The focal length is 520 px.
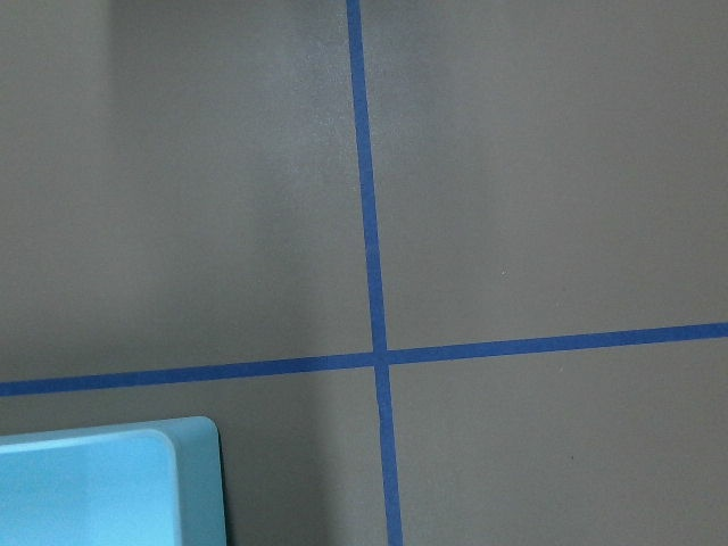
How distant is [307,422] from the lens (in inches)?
14.78

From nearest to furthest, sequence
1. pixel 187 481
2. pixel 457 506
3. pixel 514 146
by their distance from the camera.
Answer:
pixel 187 481 → pixel 457 506 → pixel 514 146

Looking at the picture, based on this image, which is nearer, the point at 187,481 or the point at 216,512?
the point at 187,481

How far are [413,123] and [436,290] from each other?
0.127m

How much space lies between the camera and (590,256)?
38.3 centimetres

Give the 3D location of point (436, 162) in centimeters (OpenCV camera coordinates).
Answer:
(5.4, -8.2, 39.2)

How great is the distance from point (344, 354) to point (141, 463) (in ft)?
0.532

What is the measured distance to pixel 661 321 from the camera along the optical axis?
14.88 inches

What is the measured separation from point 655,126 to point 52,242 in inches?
18.08

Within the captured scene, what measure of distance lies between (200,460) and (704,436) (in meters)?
0.344

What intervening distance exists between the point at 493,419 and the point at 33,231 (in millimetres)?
366

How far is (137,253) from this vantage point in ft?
1.278

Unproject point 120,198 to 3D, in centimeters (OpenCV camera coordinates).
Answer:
(-18.3, -5.5, 39.4)

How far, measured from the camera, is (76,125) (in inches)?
15.75

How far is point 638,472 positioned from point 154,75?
461 millimetres

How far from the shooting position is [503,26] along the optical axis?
1.319 ft

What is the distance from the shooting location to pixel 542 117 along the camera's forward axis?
1.293 ft

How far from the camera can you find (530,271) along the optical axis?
0.383m

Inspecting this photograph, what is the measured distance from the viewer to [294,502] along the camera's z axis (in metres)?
0.370

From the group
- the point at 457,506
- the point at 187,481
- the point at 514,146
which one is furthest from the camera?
the point at 514,146

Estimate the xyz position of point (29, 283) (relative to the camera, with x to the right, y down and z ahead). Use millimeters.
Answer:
(-249, 9, 389)

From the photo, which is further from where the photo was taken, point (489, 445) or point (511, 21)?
point (511, 21)
